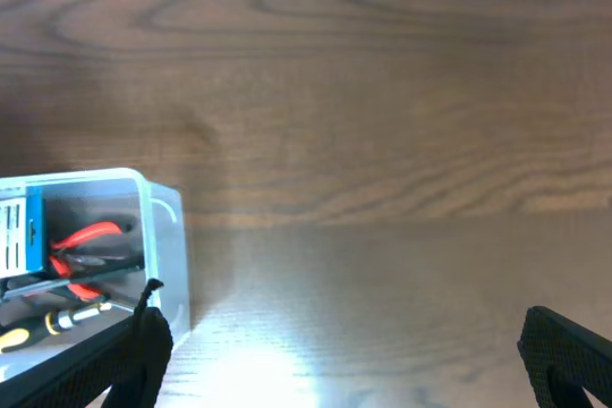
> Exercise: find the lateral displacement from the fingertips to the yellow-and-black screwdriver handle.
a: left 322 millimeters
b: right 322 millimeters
a
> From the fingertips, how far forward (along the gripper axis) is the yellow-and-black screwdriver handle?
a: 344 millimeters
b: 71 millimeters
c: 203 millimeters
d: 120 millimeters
c
